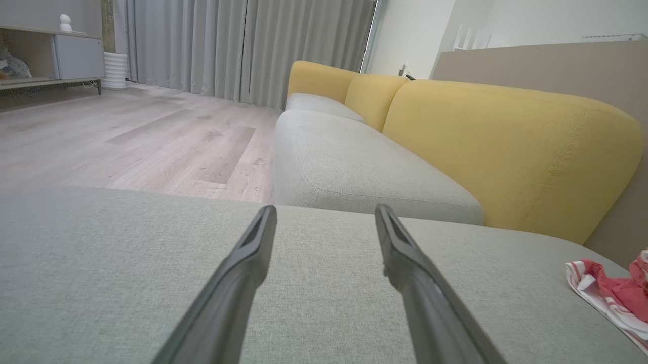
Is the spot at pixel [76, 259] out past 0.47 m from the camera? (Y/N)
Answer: N
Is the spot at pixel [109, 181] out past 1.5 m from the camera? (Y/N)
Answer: N
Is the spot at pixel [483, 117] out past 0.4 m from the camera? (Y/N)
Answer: Y
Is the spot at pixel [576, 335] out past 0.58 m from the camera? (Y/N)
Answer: N
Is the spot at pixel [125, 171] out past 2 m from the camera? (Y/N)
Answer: N
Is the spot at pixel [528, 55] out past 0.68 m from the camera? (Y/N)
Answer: Y
